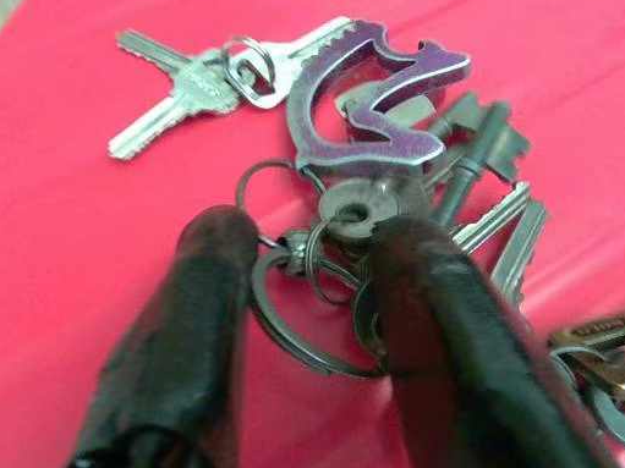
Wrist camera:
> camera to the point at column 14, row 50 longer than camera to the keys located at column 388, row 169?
yes
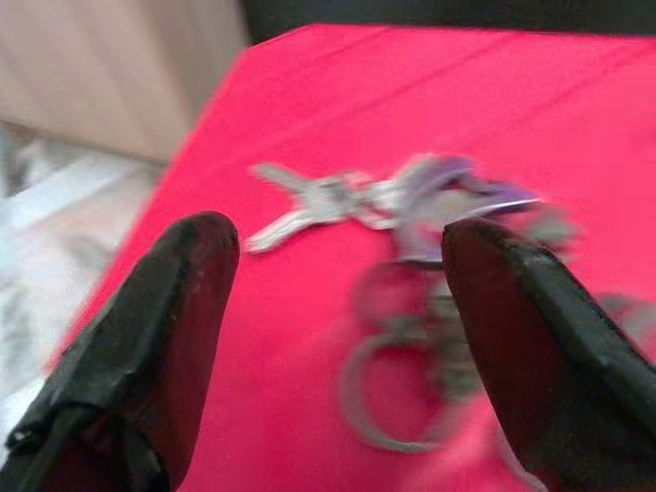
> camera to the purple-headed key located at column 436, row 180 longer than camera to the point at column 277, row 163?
no
